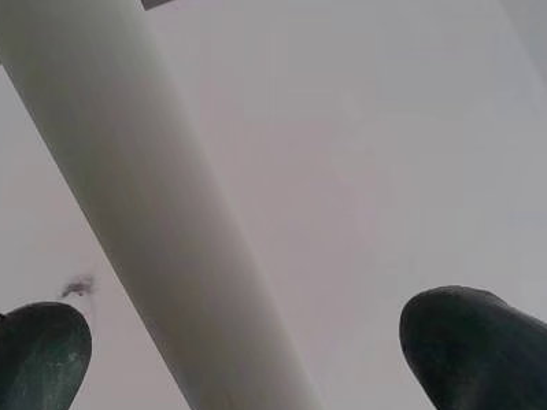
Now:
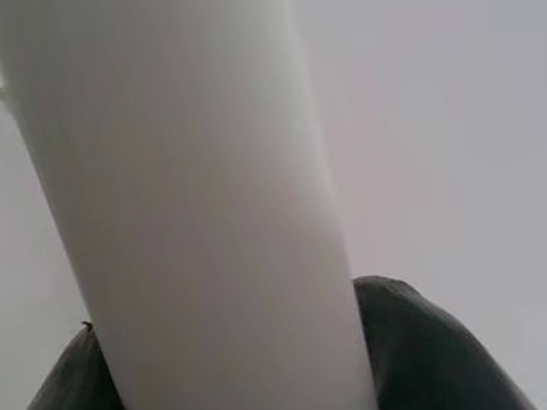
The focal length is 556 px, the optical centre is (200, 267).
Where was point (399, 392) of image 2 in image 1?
on the gripper
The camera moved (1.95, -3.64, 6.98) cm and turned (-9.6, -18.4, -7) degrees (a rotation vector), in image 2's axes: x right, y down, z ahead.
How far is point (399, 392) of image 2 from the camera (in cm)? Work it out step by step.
In image 1: it moves with the camera, so can't triangulate
Estimated depth ≈ 6.8 cm
